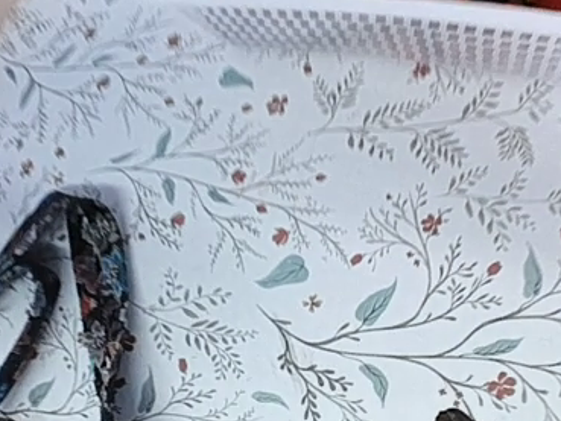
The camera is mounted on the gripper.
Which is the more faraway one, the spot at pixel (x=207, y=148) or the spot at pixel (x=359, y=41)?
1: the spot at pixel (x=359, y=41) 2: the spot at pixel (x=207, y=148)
2

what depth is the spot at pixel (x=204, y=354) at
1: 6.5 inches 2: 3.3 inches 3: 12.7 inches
3

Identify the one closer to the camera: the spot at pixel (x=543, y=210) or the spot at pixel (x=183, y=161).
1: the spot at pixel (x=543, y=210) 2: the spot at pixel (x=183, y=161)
1

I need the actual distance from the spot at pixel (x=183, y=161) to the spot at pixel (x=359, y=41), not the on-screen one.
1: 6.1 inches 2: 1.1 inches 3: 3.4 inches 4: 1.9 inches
1

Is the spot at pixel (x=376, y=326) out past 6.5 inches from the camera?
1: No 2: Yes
2

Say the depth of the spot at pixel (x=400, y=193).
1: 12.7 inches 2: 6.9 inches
1

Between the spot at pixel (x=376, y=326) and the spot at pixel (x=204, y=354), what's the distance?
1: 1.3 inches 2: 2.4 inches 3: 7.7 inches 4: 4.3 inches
4

